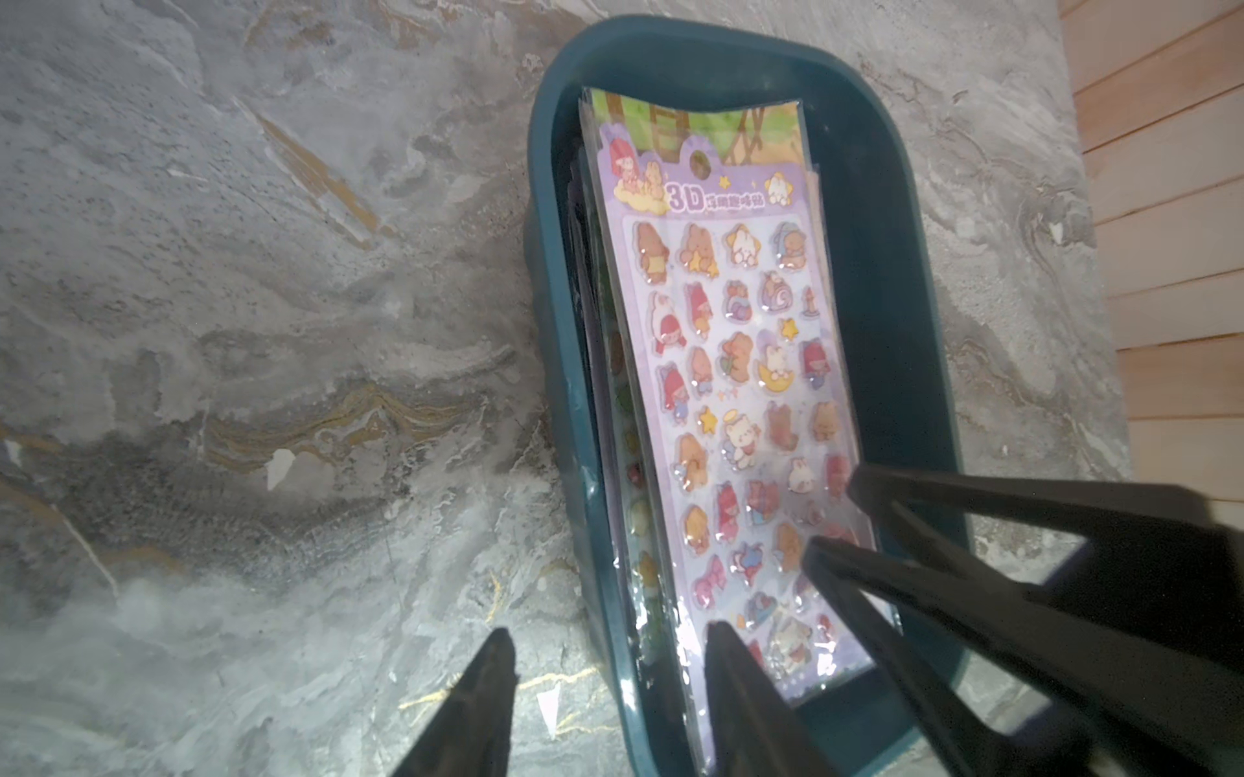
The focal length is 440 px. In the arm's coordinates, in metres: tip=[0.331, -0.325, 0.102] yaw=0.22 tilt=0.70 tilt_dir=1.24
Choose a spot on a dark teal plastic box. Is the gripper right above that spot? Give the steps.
Dark teal plastic box: at (689, 66)
Spot straight below the gripper: (525, 556)
Offset right in the image: about 0.036 m
Offset up in the image: about 0.158 m
Image right, in the arm's axes = (cos(yaw), sin(yaw)) = (cos(0.22), sin(0.22)) = (0.976, 0.218)
Image up, in the arm's axes = (-sin(yaw), cos(yaw)) = (-0.218, 0.976)
Move = offset right * image right + offset up * image up = 0.036 * (0.976, 0.218) + 0.158 * (-0.218, 0.976) = (0.001, 0.162) m
Goal = tip + move = (0.331, -0.325) + (0.001, 0.162) = (0.332, -0.163) m
Distance to move = sqrt(0.001^2 + 0.162^2) = 0.162 m
Lined up (within 0.02 m)? 0.162 >= 0.02, so no
